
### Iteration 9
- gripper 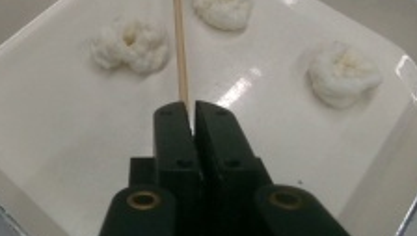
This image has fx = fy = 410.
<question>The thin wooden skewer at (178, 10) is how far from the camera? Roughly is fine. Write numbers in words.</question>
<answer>Sixteen centimetres</answer>

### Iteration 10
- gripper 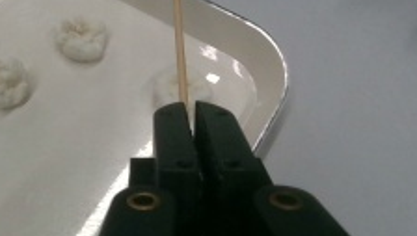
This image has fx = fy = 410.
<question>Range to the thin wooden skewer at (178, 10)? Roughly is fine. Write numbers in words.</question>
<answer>Eighteen centimetres</answer>
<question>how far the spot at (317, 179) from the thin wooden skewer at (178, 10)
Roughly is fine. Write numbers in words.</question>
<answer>Nine centimetres</answer>

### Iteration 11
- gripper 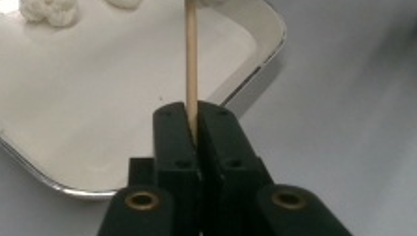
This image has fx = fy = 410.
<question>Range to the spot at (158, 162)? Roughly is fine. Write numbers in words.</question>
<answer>Eight centimetres</answer>
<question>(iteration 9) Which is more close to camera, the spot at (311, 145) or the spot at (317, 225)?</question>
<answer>The spot at (317, 225)</answer>

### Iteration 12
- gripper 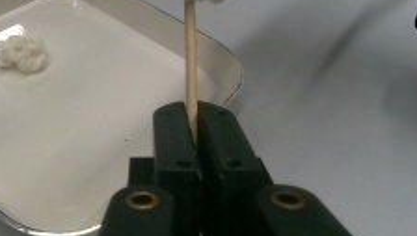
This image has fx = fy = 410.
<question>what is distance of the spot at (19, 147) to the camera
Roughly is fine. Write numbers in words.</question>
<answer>Seventeen centimetres</answer>
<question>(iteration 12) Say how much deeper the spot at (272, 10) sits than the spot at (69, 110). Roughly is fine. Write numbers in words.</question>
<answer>Thirteen centimetres</answer>
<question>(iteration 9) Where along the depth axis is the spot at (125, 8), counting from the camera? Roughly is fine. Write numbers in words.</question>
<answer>Sixteen centimetres</answer>
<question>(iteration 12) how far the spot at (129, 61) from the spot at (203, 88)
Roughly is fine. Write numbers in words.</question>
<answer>Four centimetres</answer>
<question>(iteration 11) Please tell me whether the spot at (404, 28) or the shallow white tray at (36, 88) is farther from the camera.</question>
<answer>The spot at (404, 28)</answer>
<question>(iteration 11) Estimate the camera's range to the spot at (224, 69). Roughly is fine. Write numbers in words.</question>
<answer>Twenty centimetres</answer>
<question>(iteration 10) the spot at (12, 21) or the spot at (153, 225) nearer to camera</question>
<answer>The spot at (153, 225)</answer>
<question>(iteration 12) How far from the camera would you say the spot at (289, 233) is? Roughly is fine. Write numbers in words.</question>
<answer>Six centimetres</answer>
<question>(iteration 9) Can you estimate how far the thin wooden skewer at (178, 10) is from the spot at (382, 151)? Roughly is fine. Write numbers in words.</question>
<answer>Nine centimetres</answer>
